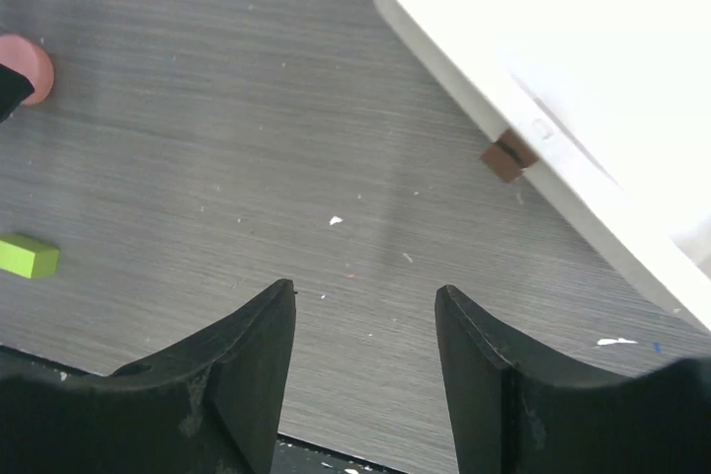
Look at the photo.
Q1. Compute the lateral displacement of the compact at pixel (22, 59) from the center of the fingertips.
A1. Left 292 mm.

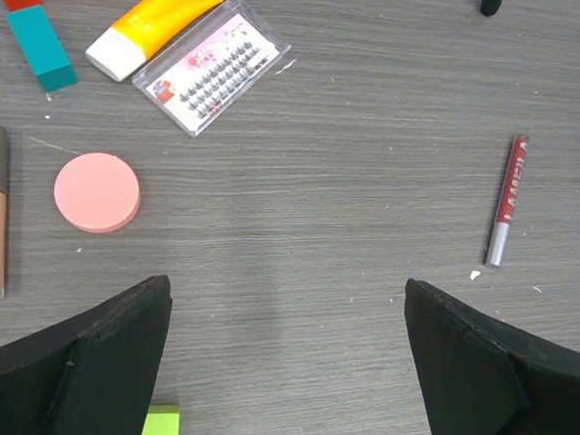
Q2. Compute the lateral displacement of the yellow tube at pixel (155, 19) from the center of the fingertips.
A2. Left 103 mm.

